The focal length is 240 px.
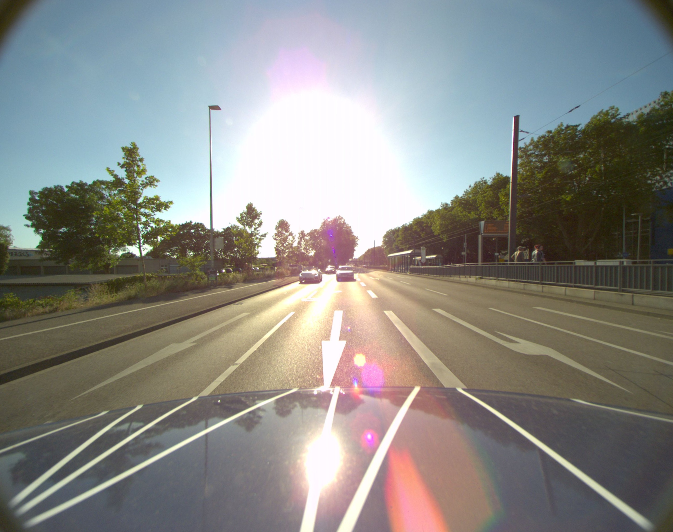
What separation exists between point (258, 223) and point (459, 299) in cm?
2203

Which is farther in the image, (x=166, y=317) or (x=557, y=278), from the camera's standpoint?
(x=557, y=278)

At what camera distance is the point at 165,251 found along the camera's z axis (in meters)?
77.2

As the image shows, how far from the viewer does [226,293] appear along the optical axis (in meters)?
13.2

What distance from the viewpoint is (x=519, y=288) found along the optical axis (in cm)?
1097

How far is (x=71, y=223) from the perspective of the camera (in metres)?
28.3

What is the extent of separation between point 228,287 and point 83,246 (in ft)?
112

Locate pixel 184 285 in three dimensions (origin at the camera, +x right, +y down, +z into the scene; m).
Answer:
(-8.55, 0.91, 13.18)

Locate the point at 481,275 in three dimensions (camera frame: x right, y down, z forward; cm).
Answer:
(873, 43, 1433)

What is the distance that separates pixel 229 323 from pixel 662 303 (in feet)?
38.0

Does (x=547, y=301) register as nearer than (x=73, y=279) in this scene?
Yes

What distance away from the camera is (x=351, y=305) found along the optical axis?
9.38m

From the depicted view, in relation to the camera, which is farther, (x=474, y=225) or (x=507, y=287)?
(x=474, y=225)

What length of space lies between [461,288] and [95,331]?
53.0 feet

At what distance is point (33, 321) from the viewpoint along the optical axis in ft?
22.0

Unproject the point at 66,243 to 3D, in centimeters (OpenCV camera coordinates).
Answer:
(-3383, -318, 2946)

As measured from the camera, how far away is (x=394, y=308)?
28.4 ft

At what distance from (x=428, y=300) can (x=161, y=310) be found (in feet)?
33.7

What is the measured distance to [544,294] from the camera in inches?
376

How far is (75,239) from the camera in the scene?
95.2 ft

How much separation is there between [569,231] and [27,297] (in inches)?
2754

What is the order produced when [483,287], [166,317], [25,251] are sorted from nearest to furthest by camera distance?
[166,317] → [483,287] → [25,251]

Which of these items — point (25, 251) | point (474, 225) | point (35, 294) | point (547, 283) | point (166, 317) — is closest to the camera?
point (166, 317)
